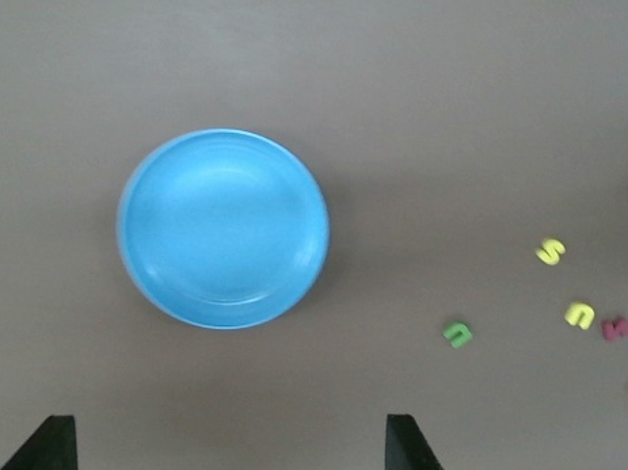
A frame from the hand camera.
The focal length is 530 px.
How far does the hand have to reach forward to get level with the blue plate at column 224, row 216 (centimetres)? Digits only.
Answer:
35.8
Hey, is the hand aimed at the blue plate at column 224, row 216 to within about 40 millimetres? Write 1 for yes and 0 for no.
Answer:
0
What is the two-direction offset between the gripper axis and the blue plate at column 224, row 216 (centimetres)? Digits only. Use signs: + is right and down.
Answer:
[-3.1, -4.3]
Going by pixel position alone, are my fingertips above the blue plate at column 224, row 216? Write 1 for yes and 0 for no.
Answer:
0
